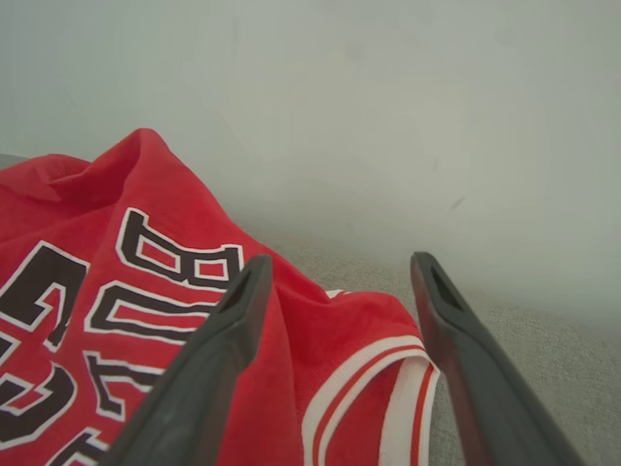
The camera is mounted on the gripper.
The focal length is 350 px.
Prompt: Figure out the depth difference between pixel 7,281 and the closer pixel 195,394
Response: 5.7 inches.

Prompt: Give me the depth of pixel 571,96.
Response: 10.1 inches.

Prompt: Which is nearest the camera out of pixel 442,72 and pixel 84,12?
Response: Pixel 442,72.

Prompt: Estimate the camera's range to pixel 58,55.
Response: 19.1 inches.

